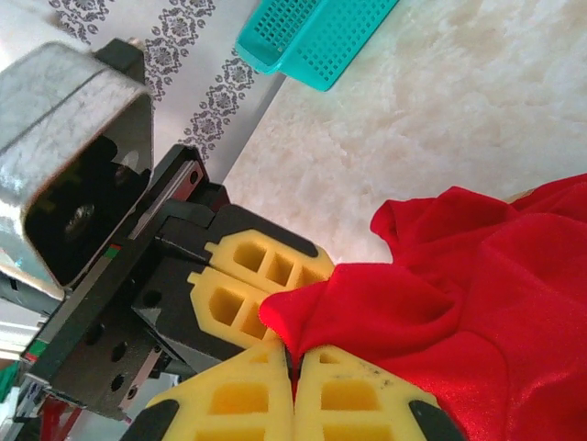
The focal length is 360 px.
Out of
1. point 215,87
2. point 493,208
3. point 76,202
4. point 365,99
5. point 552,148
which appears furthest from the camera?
point 215,87

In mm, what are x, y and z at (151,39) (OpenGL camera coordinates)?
(-247, 321, -622)

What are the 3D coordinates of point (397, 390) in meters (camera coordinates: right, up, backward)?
(0.019, -0.030, -0.066)

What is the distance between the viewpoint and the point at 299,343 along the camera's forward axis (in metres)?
0.09

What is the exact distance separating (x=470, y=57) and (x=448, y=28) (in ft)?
0.23

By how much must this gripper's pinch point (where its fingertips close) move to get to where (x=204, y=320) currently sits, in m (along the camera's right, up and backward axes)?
(-0.028, 0.006, -0.018)

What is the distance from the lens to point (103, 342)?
11.1 centimetres

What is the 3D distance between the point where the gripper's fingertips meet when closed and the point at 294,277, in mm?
37

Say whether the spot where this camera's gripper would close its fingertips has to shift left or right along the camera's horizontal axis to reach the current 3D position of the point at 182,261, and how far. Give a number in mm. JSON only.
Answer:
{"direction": "left", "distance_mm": 39}

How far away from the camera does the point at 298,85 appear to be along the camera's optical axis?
65.8 cm

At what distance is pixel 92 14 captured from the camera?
22.45 inches

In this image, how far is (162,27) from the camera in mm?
624

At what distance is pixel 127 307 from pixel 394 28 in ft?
1.76

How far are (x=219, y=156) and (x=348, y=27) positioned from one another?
0.37m

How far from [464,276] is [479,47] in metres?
0.28

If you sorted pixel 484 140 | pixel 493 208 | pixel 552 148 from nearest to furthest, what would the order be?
1. pixel 493 208
2. pixel 552 148
3. pixel 484 140

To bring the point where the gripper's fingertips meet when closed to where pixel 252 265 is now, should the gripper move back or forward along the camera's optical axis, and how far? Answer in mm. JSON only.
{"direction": "forward", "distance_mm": 39}

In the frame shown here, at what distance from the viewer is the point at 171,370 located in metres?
0.45

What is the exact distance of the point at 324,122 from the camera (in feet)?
1.79

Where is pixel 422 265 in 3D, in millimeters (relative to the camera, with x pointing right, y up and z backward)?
(94, -30, -263)

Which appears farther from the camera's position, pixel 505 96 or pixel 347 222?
pixel 347 222

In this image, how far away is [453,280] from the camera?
237mm

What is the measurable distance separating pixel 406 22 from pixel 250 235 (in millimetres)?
497

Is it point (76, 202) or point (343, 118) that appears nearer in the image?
point (76, 202)

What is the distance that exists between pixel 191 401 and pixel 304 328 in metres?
0.04

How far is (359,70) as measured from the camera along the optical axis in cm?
53.6
